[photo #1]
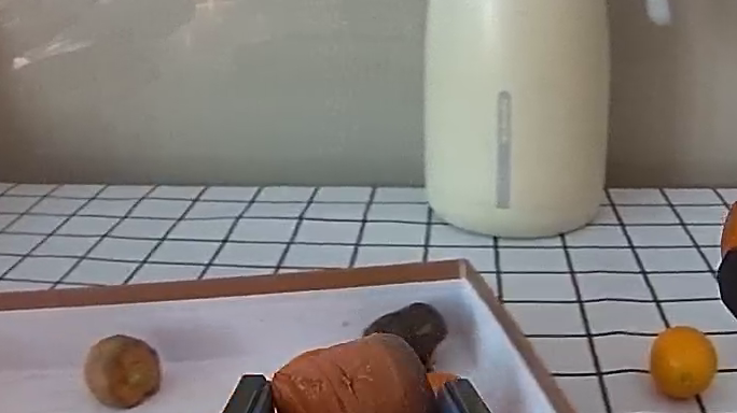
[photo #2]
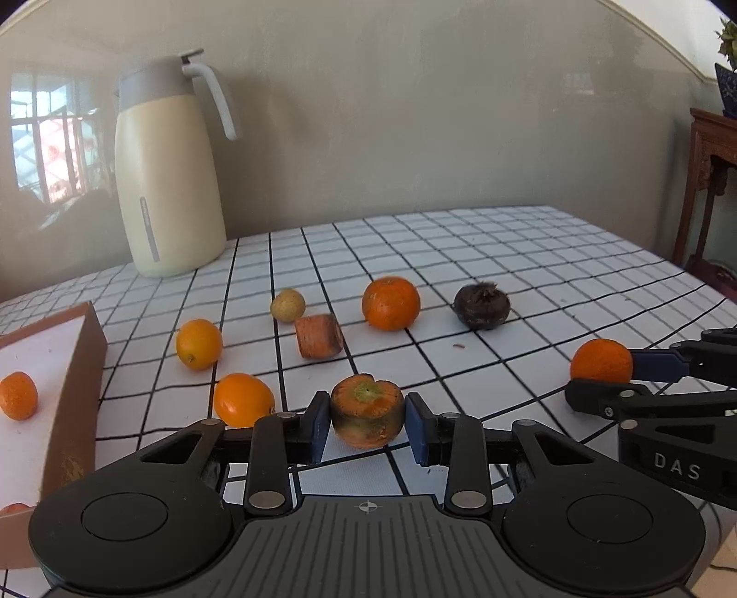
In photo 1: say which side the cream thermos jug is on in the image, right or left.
right
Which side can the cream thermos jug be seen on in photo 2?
left
